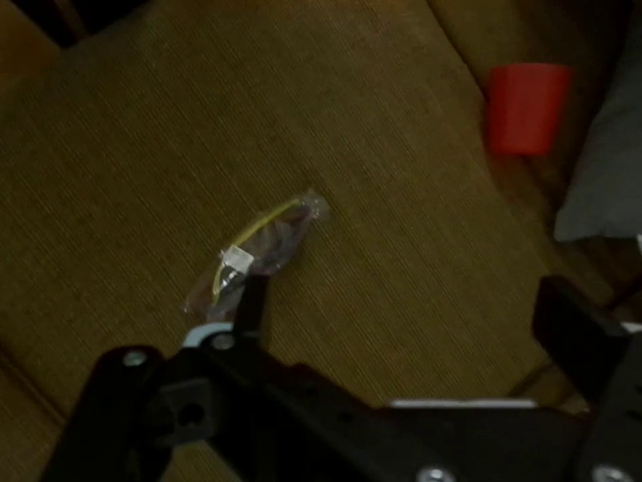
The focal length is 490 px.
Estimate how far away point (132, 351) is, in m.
0.107
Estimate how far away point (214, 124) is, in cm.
46.8
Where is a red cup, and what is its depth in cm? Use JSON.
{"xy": [525, 111], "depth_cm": 47.9}
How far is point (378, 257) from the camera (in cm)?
48.4
